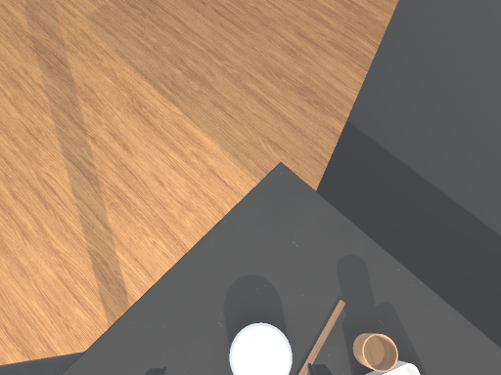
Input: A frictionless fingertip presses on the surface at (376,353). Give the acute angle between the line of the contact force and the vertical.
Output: About 0 degrees.
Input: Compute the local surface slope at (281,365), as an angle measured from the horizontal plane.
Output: About 0 degrees.
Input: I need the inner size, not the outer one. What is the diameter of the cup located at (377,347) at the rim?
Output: About 4.2 centimetres.
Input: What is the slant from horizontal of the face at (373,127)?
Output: About 90 degrees.
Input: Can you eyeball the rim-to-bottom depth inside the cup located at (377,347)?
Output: About 4.6 centimetres.
